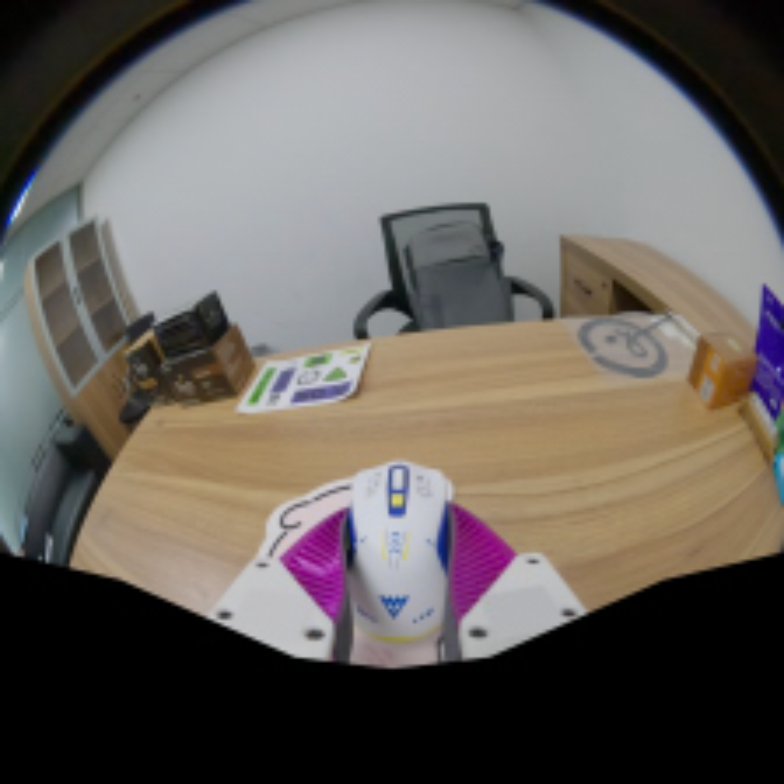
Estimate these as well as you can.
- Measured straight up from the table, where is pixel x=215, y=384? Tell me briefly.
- It's 33 mm up.
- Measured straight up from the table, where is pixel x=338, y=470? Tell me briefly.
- It's 0 mm up.
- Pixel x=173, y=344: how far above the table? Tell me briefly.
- It's 123 mm up.
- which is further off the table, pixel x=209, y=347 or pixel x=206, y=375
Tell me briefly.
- Pixel x=209, y=347 is higher.
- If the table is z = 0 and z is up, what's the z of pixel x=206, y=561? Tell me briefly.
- Its height is 0 mm.
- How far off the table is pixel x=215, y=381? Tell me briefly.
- It's 39 mm up.
